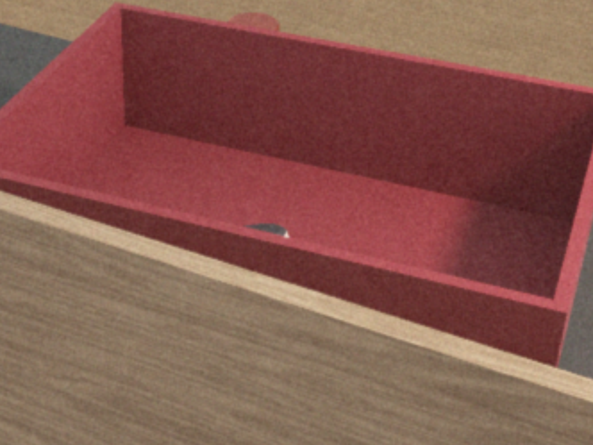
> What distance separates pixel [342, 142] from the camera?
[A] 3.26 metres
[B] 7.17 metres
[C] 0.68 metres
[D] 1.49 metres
[D] 1.49 metres
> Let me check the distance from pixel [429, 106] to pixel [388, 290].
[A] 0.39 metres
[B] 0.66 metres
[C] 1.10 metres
[A] 0.39 metres
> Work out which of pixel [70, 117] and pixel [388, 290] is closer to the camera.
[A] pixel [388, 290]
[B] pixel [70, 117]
[A] pixel [388, 290]
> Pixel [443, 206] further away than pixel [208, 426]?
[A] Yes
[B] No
[A] Yes
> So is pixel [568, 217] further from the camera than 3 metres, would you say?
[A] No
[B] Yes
[A] No
